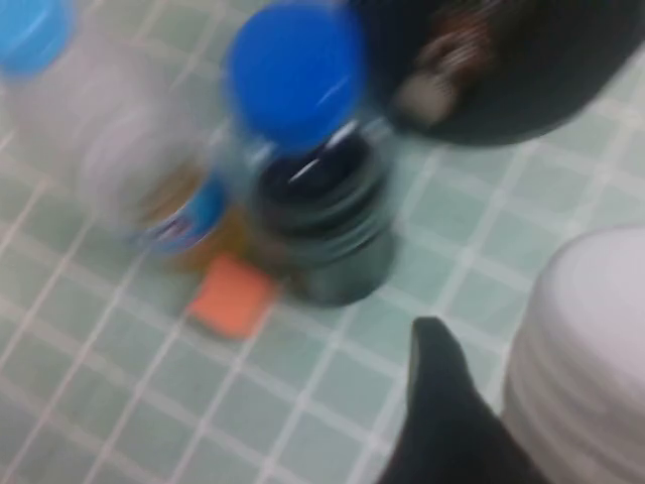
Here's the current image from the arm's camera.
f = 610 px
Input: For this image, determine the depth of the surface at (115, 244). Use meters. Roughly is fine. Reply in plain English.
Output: The surface at (115, 244) sits 0.40 m from the camera.
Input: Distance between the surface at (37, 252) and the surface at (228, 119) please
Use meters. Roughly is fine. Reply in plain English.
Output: The surface at (37, 252) and the surface at (228, 119) sit about 0.15 m from each other.
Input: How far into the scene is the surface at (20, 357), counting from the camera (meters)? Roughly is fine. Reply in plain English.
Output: The scene depth at the surface at (20, 357) is 0.38 m.
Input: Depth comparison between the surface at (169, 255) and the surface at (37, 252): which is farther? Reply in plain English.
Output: Of the surface at (169, 255) and the surface at (37, 252), the one sitting further away is the surface at (37, 252).
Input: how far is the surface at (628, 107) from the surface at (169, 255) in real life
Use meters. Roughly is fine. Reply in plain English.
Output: Between the surface at (169, 255) and the surface at (628, 107), the distance is 0.29 m.
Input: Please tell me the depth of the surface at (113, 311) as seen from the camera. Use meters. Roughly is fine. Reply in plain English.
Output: In this image, the depth of the surface at (113, 311) is roughly 0.38 m.
